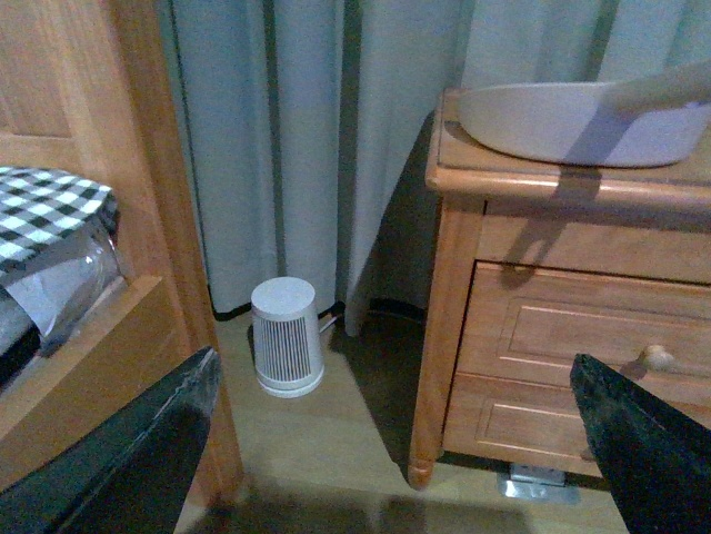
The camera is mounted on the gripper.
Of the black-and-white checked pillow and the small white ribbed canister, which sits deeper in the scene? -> The small white ribbed canister is further.
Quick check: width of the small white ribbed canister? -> 4.7 in or so.
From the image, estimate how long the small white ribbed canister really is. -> It comes to about 8.9 in.
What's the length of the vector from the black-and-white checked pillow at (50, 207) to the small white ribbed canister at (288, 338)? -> They're about 19.4 in apart.
